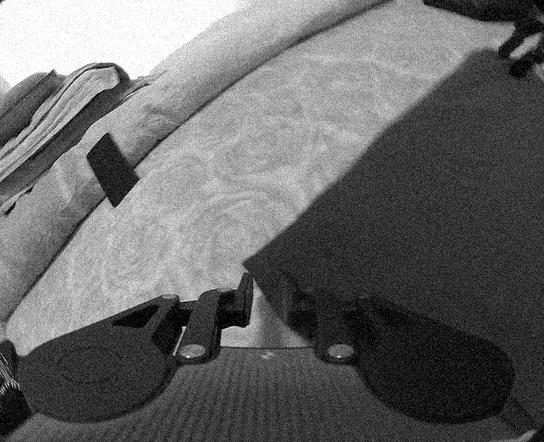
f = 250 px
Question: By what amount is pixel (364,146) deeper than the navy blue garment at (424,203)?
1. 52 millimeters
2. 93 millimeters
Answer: 2

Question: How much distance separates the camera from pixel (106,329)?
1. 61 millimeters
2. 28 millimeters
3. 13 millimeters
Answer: 1

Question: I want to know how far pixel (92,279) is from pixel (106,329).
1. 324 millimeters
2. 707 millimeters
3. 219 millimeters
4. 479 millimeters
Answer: 1

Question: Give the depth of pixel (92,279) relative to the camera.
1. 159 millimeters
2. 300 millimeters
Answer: 2

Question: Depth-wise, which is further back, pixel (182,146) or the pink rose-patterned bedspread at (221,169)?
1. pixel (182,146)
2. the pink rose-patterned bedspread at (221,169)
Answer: 1

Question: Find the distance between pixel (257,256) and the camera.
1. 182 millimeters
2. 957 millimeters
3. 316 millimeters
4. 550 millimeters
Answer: 1

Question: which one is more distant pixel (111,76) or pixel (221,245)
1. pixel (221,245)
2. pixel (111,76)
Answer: 2

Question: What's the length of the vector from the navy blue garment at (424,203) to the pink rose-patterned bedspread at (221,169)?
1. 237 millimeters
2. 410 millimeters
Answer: 1

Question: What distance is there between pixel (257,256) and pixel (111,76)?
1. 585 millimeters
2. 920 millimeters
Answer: 1

